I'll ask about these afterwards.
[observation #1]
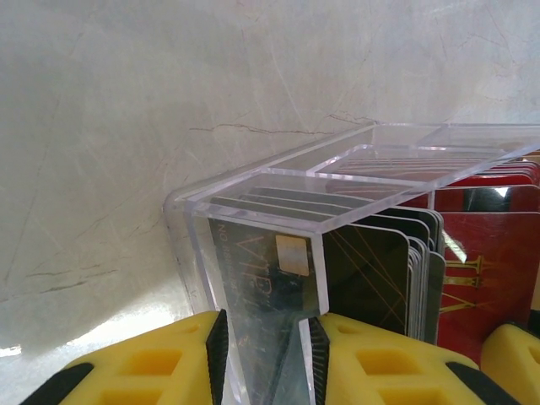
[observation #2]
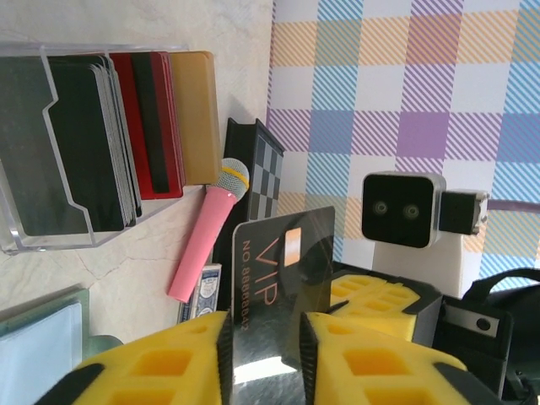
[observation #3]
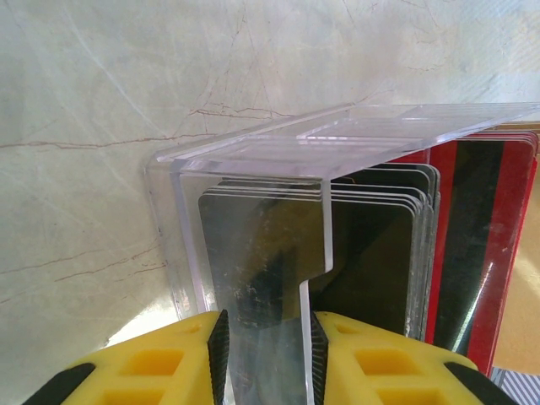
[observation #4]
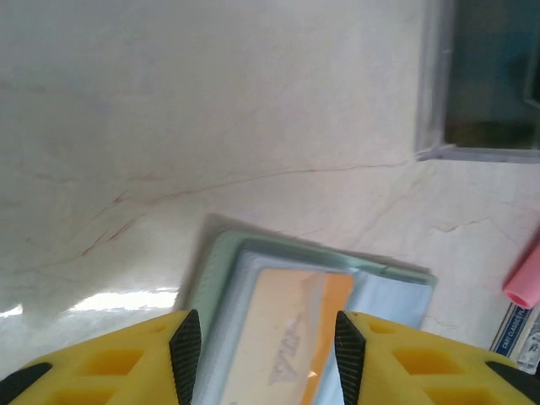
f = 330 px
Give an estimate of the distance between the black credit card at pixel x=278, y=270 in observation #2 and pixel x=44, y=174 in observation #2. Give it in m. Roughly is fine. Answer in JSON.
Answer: {"estimate_m": 0.14}
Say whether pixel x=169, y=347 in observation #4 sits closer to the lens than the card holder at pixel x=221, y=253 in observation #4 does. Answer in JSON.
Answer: {"estimate": true}
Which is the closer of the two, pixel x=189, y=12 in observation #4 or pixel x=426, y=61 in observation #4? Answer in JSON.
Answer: {"estimate": "pixel x=189, y=12 in observation #4"}
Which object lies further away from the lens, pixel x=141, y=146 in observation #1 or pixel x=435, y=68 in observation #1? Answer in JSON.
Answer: {"estimate": "pixel x=435, y=68 in observation #1"}
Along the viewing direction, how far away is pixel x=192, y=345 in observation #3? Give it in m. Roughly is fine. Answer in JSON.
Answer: {"estimate_m": 0.07}
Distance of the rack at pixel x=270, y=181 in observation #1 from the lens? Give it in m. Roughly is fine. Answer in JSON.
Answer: {"estimate_m": 0.10}
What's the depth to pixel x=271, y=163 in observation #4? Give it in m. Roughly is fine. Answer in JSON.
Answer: {"estimate_m": 0.13}
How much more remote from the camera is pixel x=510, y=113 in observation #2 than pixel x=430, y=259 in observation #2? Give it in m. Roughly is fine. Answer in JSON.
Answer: {"estimate_m": 0.41}
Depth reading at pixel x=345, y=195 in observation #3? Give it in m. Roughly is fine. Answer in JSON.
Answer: {"estimate_m": 0.08}
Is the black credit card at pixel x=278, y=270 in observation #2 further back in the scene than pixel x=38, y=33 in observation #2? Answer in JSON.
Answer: {"estimate": false}
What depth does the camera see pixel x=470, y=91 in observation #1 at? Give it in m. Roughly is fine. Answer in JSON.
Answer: {"estimate_m": 0.18}
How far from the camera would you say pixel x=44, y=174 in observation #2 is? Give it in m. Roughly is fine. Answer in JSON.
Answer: {"estimate_m": 0.17}
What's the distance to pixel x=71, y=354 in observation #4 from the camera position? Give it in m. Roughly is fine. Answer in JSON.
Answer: {"estimate_m": 0.06}
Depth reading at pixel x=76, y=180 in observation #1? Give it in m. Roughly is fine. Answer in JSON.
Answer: {"estimate_m": 0.08}
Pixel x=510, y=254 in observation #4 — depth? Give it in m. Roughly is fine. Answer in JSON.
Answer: {"estimate_m": 0.27}
